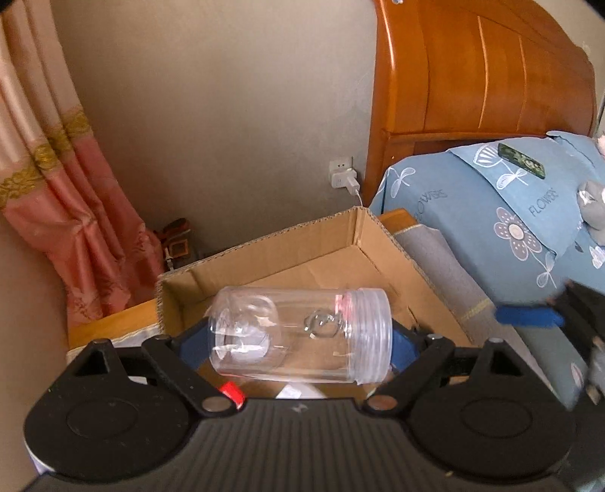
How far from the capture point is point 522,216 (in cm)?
53.5

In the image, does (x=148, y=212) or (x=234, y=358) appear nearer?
(x=234, y=358)

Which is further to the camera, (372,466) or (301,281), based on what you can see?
(301,281)

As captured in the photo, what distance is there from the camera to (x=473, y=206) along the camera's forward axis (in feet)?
1.914

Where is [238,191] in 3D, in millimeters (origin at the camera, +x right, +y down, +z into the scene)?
(-195, -200, 871)

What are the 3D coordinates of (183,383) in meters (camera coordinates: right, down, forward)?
(-0.031, 0.035, 0.066)

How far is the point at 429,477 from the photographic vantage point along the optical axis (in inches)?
1.40

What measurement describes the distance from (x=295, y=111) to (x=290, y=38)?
0.729 feet

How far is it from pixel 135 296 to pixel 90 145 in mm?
368

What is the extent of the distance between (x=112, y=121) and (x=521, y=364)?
0.844m

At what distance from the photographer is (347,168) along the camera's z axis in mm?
932

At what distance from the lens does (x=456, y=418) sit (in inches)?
1.96

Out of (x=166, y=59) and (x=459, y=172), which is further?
(x=459, y=172)

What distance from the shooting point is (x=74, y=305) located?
1.592 ft

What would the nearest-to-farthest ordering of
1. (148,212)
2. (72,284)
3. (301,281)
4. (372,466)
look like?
1. (372,466)
2. (301,281)
3. (72,284)
4. (148,212)

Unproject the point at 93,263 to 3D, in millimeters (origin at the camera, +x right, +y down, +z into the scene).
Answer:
(-427, 20, 471)

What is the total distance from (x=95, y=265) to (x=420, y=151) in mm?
867

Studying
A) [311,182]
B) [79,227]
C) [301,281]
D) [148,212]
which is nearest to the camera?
[301,281]

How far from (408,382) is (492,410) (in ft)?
0.084

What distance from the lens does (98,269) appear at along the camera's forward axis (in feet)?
1.583

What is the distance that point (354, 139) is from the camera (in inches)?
33.91

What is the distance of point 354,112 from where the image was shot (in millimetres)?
787

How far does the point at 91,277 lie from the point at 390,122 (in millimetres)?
780
